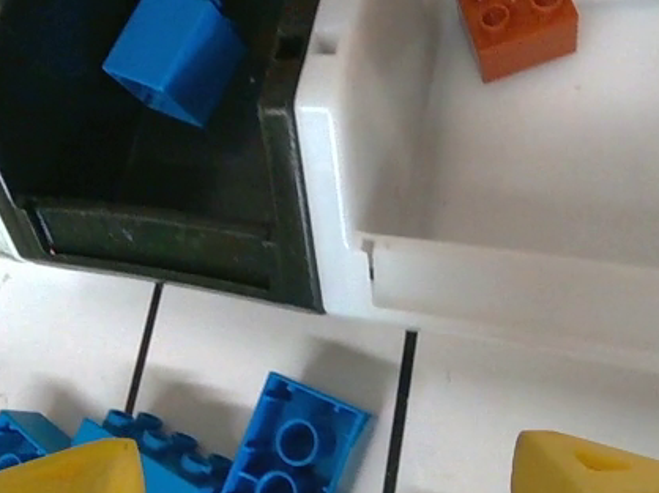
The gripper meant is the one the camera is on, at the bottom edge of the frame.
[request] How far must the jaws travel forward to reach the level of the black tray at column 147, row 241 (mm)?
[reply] The black tray at column 147, row 241: 111 mm.
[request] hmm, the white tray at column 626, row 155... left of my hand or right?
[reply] Easy: right.
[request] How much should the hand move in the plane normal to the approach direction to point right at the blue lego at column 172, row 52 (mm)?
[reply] The alignment correction needed for the blue lego at column 172, row 52 in the gripper's frame is 52 mm left and 33 mm up.
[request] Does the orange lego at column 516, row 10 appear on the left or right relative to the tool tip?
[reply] Right for the orange lego at column 516, row 10.
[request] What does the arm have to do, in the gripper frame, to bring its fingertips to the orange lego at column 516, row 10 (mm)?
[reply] Measured from the fingertips in the end effector's frame, the orange lego at column 516, row 10 lies 62 mm right, 50 mm up and 138 mm forward.
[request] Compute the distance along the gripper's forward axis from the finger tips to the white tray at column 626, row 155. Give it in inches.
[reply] That'd be 4.5 in.
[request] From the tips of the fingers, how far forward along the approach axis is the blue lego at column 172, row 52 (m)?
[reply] The blue lego at column 172, row 52: 0.164 m.
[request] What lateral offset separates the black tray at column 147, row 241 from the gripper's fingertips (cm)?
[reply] Roughly 5.5 cm left for the black tray at column 147, row 241.
